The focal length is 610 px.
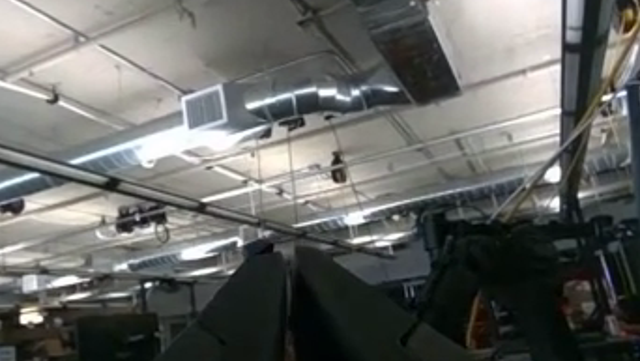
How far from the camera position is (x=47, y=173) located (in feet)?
11.619

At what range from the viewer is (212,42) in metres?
3.079

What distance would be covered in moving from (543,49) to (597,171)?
1237 millimetres

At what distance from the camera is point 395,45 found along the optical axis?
9.579 feet

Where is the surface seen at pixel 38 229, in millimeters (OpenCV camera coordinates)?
(-2210, 385, 4496)

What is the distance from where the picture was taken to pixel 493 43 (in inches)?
143.65

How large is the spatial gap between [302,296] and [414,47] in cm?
296.8

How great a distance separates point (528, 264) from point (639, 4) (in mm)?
3132

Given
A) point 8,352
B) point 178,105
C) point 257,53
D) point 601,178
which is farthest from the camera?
point 601,178

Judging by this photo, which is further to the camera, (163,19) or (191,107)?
(191,107)

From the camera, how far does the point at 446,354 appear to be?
0.070 meters

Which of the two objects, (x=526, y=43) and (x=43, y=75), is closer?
(x=43, y=75)

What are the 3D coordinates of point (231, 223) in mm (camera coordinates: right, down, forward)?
(-729, 345, 4837)

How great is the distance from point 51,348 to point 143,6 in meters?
2.781

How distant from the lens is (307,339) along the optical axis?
0.088 metres

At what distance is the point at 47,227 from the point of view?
4510mm

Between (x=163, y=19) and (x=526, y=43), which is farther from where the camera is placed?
(x=526, y=43)

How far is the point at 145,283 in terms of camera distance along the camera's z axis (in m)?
4.529

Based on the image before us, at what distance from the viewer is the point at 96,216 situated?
4.581m

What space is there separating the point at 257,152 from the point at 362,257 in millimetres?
1093

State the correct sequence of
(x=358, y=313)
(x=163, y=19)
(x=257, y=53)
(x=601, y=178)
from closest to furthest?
1. (x=358, y=313)
2. (x=163, y=19)
3. (x=257, y=53)
4. (x=601, y=178)

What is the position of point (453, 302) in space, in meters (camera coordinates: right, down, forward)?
(0.120, 0.112, 0.585)

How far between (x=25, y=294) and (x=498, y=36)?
3.726m
